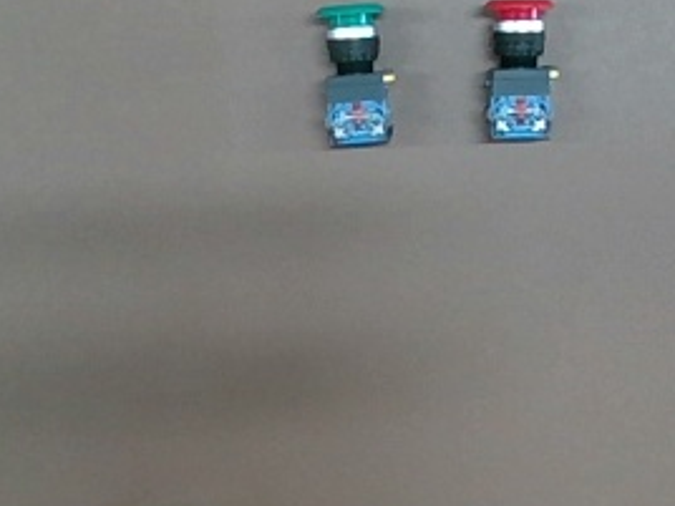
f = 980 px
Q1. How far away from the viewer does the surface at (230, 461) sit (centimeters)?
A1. 62.0 cm

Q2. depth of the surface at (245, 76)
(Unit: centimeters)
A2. 57.6 cm

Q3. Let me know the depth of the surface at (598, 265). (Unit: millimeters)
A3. 576 mm

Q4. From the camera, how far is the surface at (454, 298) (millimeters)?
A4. 587 mm

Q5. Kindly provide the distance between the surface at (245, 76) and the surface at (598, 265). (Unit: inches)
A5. 9.3 in

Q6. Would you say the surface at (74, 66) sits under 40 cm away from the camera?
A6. no

